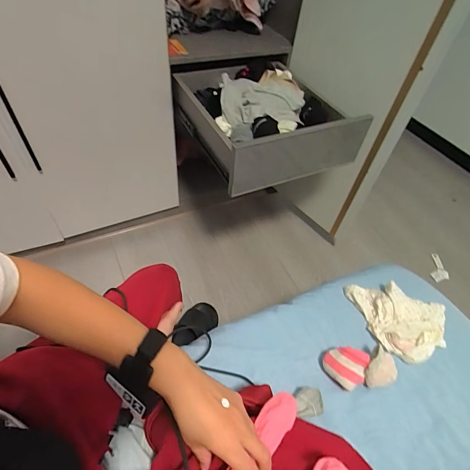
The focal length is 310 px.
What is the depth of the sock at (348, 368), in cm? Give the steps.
Endpoints: (321, 361), (370, 361)
Actual size ~ 8.8 cm
Size in pixels = 370 - 321 = 49 px
Distance from the camera = focal length * actual size / size in pixels = 310 * 8.8 / 49 = 55.7 cm
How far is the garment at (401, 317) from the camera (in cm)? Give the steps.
Endpoints: (343, 293), (445, 342)
Actual size ~ 23.7 cm
Size in pixels = sqrt((445 - 343)**2 + (342 - 293)**2) = 113 px
Distance from the camera = focal length * actual size / size in pixels = 310 * 23.7 / 113 = 65.0 cm
